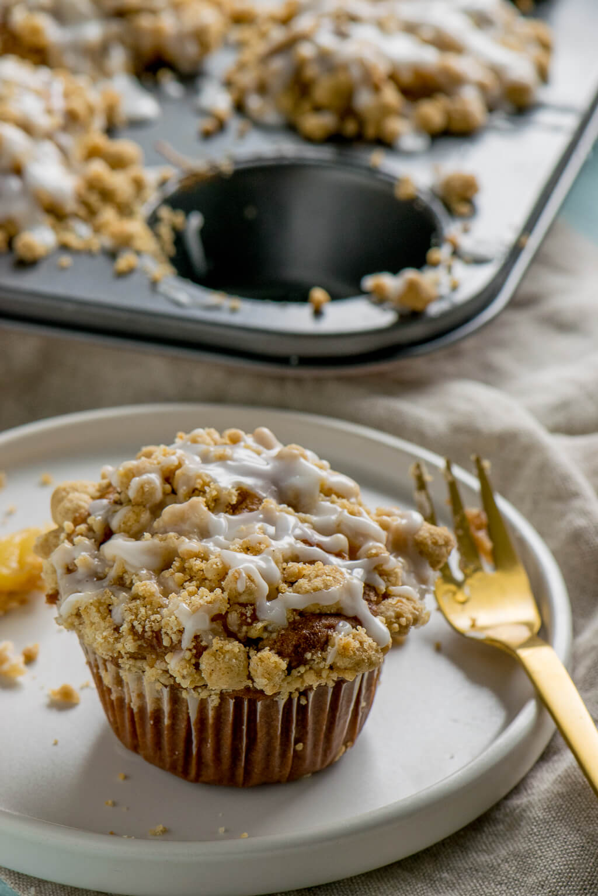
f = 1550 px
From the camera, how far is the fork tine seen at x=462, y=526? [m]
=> 0.325 m
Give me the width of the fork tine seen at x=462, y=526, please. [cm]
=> 0.3 cm
